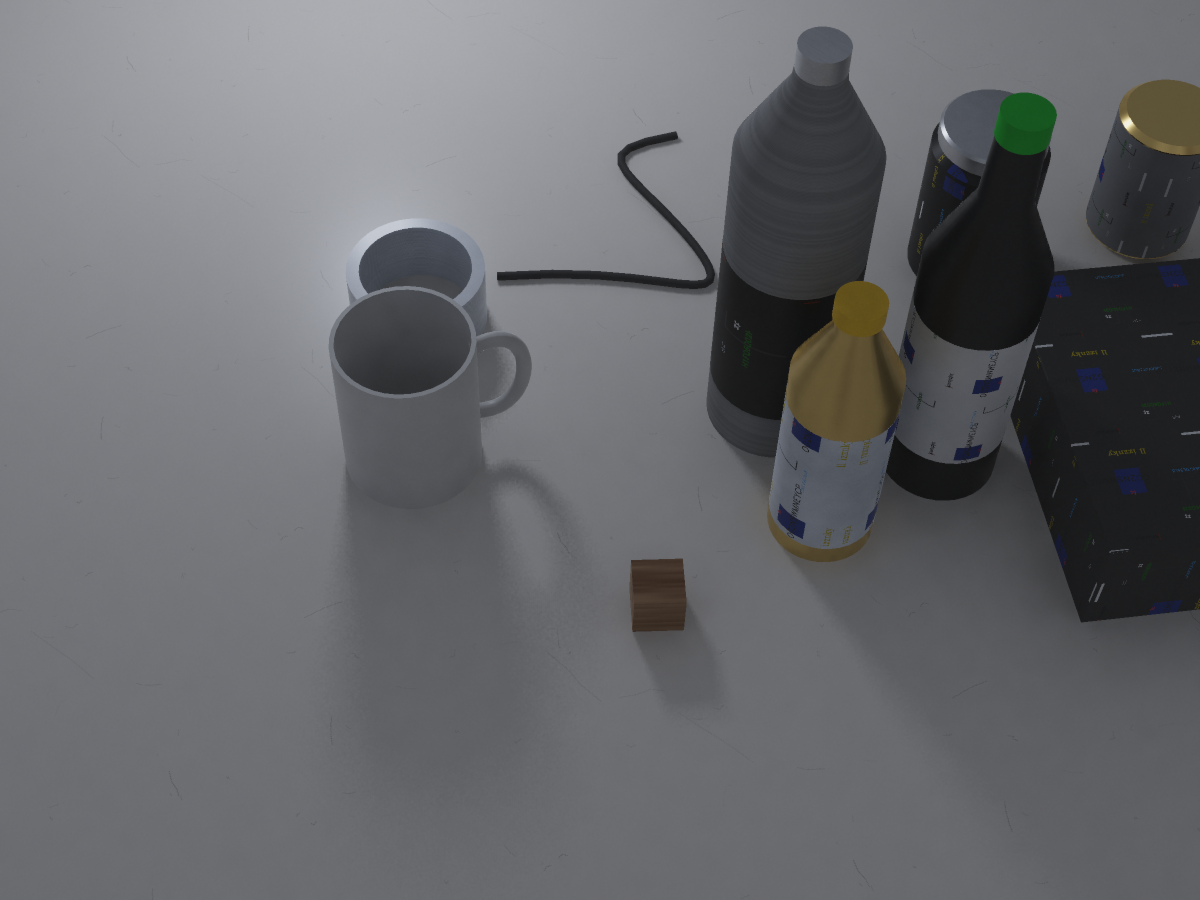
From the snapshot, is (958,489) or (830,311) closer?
(830,311)

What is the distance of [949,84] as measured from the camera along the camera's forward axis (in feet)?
4.750

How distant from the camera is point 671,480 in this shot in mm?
1214

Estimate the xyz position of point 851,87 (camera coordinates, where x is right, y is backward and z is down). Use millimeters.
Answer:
(138, -1028, -199)

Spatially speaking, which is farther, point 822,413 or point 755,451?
point 755,451

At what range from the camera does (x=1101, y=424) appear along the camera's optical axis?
3.771ft

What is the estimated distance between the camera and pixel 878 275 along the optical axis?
4.349ft

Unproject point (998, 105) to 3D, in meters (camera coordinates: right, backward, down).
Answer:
(0.264, -1.239, -0.228)

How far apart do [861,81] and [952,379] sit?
16.28 inches

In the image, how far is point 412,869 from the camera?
104.8cm

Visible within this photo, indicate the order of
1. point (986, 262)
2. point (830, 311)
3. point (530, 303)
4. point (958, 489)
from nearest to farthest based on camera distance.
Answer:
1. point (986, 262)
2. point (830, 311)
3. point (958, 489)
4. point (530, 303)

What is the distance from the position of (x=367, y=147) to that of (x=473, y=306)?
21.3cm

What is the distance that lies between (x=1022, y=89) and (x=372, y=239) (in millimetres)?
529

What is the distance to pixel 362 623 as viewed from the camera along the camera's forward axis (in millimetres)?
1144

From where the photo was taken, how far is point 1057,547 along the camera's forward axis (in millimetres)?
1182

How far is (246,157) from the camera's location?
54.55 inches

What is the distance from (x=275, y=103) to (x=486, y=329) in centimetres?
28.0
